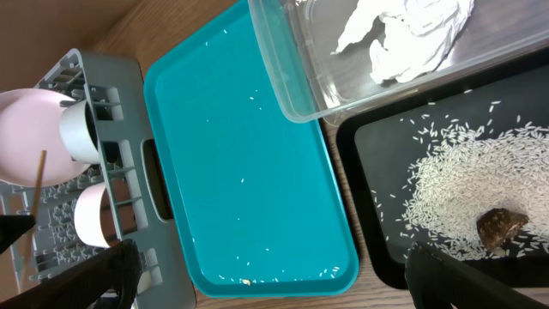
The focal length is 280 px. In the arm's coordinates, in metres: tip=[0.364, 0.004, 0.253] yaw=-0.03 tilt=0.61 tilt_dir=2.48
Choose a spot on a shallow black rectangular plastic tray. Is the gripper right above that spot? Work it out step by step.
Shallow black rectangular plastic tray: at (523, 73)
Where the gripper would land: (383, 167)
Offset right in the picture ≈ 0.117 m
Offset up in the picture ≈ 0.096 m
Picture right, in the arm's axes = (cos(yaw), sin(yaw)) = (cos(-0.03), sin(-0.03)) = (1.000, -0.030)
Picture up, in the arm's axes = (-sin(yaw), cos(yaw)) = (0.030, 1.000)
Move = offset right · picture right + offset up · picture up = 0.117 · (1.000, -0.030) + 0.096 · (0.030, 1.000) = (0.120, 0.092) m
Target = tip + move = (0.364, 0.004) + (0.120, 0.092) = (0.484, 0.096) m
Distance to move = √(0.120² + 0.092²) = 0.151 m
Lined up (within 0.02 m)? 0.151 ≥ 0.02, so no
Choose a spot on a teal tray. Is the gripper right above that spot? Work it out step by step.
Teal tray: at (260, 217)
Where the gripper would land: (383, 167)
Offset right in the picture ≈ -0.168 m
Offset up in the picture ≈ -0.086 m
Picture right, in the arm's axes = (cos(yaw), sin(yaw)) = (cos(-0.03), sin(-0.03)) = (1.000, -0.030)
Picture up, in the arm's axes = (-sin(yaw), cos(yaw)) = (0.030, 1.000)
Move = offset right · picture right + offset up · picture up = -0.168 · (1.000, -0.030) + (-0.086) · (0.030, 1.000) = (-0.171, -0.081) m
Target = tip + move = (0.364, 0.004) + (-0.171, -0.081) = (0.193, -0.077) m
Distance to move = √((-0.171)² + (-0.081)²) = 0.189 m
Lined up (within 0.02 m)? 0.189 ≥ 0.02, so no
